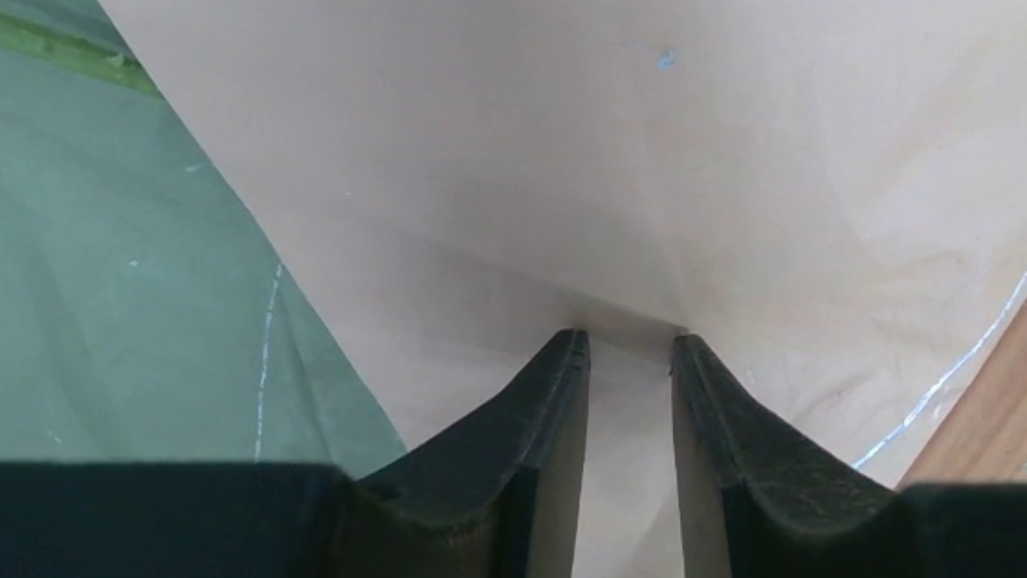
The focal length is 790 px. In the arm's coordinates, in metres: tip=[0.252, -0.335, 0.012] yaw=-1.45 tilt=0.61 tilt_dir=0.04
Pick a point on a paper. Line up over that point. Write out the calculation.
Paper: pixel (664, 19)
Where the gripper would land: (625, 340)
Offset right in the picture ≈ 0.005 m
Offset up in the picture ≈ 0.060 m
Picture right, in the arm's axes = (cos(yaw), sin(yaw)) = (cos(-1.45), sin(-1.45)) = (0.121, -0.993)
Picture up, in the arm's axes = (-sin(yaw), cos(yaw)) = (0.993, 0.121)
Move = offset right · picture right + offset up · picture up = 0.005 · (0.121, -0.993) + 0.060 · (0.993, 0.121) = (0.060, 0.002) m
Goal = tip + move = (0.252, -0.335) + (0.060, 0.002) = (0.312, -0.333) m
Distance to move = √(0.060² + 0.002²) = 0.060 m
Already lined up (within 0.02 m)? 0.060 ≥ 0.02, so no
